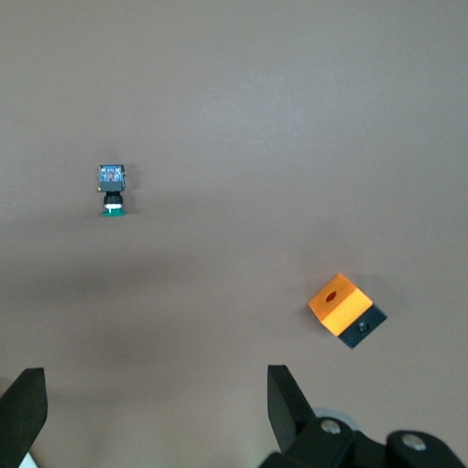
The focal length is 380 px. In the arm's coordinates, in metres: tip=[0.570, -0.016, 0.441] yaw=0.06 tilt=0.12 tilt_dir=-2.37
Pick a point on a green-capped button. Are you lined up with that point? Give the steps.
Green-capped button: at (112, 185)
Going straight down, the gripper lands at: (196, 219)
Gap right in the image ~ -0.125 m
Gap up in the image ~ 0.057 m
Image right, in the arm's axes = (cos(yaw), sin(yaw)) = (cos(0.06), sin(0.06)) = (0.998, 0.060)
Image up, in the arm's axes = (-sin(yaw), cos(yaw)) = (-0.060, 0.998)
Move = gap right * image right + gap up * image up = -0.125 * (0.998, 0.060) + 0.057 * (-0.060, 0.998) = (-0.128, 0.049) m
New position = tip + move = (0.570, -0.016) + (-0.128, 0.049) = (0.442, 0.033) m
Distance to move = sqrt((-0.128)**2 + 0.049**2) = 0.137 m
Lined up (within 0.02 m)? 0.137 >= 0.02, so no
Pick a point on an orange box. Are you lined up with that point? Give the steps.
Orange box: at (346, 303)
Going straight down, the gripper lands at: (196, 219)
Gap right in the image ~ 0.216 m
Gap up in the image ~ -0.112 m
Image right, in the arm's axes = (cos(yaw), sin(yaw)) = (cos(0.06), sin(0.06)) = (0.998, 0.060)
Image up, in the arm's axes = (-sin(yaw), cos(yaw)) = (-0.060, 0.998)
Move = gap right * image right + gap up * image up = 0.216 * (0.998, 0.060) + (-0.112) * (-0.060, 0.998) = (0.222, -0.099) m
New position = tip + move = (0.570, -0.016) + (0.222, -0.099) = (0.792, -0.115) m
Distance to move = sqrt(0.222**2 + (-0.099)**2) = 0.243 m
Lined up (within 0.02 m)? 0.243 >= 0.02, so no
